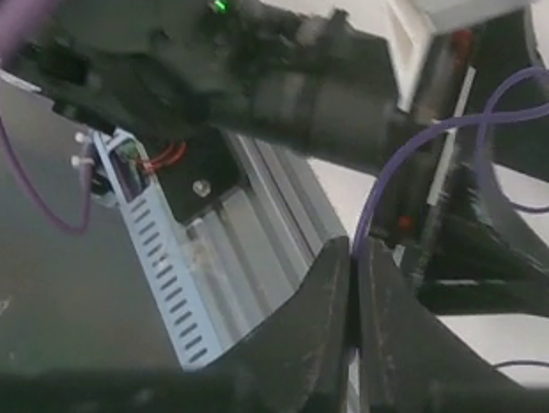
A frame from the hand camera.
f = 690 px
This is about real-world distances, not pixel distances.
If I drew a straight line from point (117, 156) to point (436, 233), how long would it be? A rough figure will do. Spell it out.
seventeen inches
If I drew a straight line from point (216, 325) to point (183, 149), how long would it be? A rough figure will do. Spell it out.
six inches
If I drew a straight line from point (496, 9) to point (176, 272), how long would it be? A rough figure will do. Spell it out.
sixteen inches
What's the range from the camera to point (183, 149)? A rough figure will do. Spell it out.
twenty-three inches
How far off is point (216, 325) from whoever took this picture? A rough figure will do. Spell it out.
twenty-one inches
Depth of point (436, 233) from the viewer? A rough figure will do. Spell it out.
ten inches
